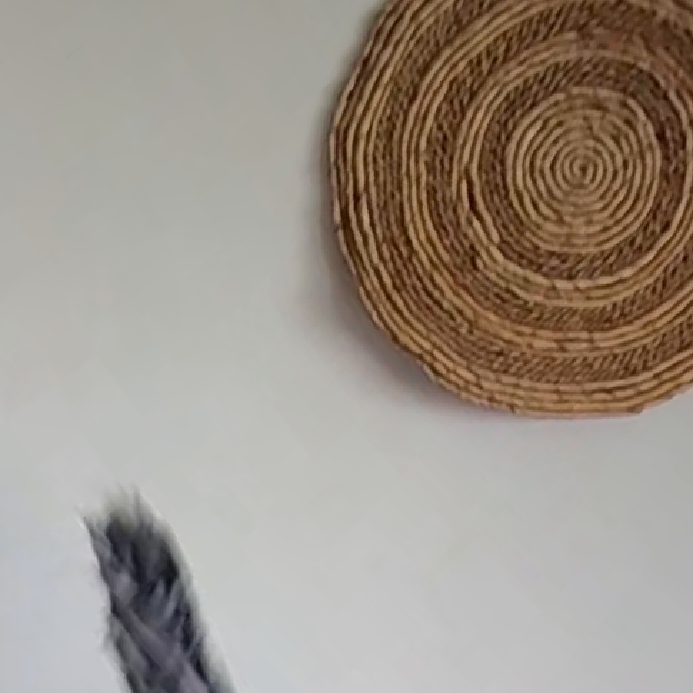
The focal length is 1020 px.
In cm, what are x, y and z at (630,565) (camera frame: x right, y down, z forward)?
(24.6, 18.8, 85.8)

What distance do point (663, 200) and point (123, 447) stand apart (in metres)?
0.486

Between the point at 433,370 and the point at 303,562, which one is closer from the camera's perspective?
the point at 433,370

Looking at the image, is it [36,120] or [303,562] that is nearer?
[36,120]

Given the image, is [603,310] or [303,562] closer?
[603,310]

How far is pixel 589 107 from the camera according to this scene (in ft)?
2.456

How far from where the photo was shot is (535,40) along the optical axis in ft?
2.500

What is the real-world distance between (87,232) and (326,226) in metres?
0.198

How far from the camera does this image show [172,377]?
862mm

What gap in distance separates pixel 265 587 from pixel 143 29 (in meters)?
0.477

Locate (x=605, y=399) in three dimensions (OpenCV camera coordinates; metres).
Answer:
(0.195, 0.040, 0.762)

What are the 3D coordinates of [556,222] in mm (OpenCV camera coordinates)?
(156, -91, 760)

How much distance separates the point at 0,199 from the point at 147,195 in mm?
121

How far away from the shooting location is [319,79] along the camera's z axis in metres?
0.780

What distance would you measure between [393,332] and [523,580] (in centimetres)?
27.3

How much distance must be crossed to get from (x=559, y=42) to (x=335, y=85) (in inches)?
6.57

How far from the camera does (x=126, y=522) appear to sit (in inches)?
21.99

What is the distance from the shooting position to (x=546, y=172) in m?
0.760

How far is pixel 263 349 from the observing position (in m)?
0.826

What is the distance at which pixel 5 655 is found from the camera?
0.876 metres

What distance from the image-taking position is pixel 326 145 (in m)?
0.786
